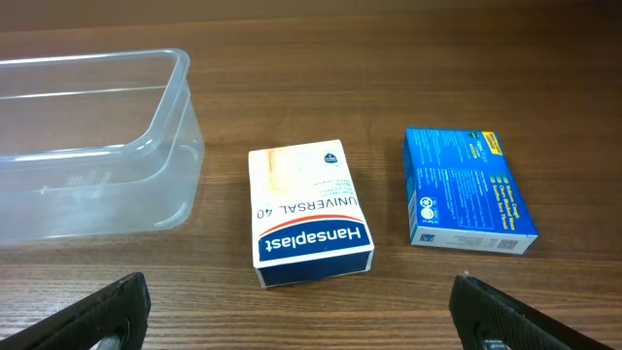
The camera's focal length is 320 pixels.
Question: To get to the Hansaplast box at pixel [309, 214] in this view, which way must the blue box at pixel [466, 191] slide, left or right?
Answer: left

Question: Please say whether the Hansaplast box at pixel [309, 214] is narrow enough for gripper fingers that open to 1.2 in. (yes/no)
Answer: no

